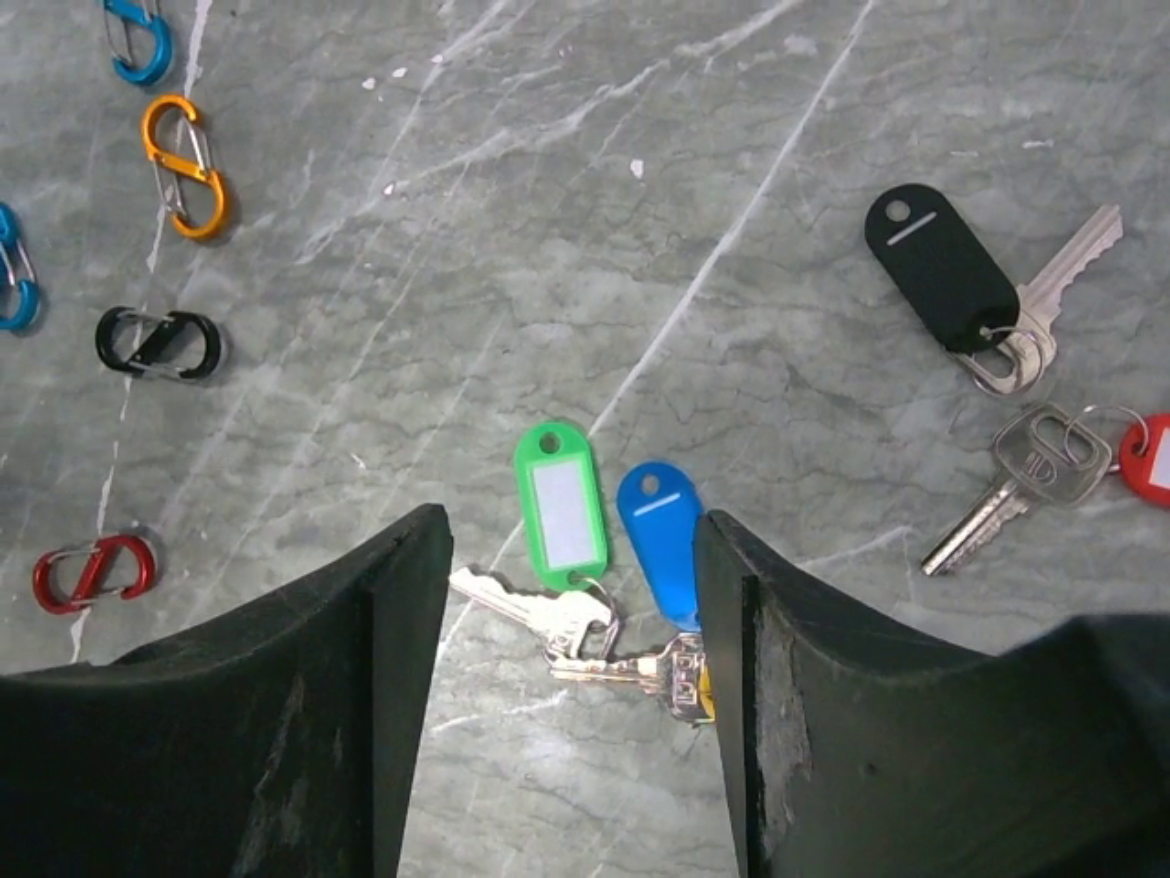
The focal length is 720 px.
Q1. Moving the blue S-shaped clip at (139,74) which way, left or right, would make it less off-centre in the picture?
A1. right

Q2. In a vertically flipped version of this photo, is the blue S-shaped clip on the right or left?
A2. left

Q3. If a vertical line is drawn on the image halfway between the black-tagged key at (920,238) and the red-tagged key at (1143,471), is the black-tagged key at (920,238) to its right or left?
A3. left

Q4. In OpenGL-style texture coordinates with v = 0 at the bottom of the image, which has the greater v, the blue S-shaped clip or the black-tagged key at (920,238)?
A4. the blue S-shaped clip

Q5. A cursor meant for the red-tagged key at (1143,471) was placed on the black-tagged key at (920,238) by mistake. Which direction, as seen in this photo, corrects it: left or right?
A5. right

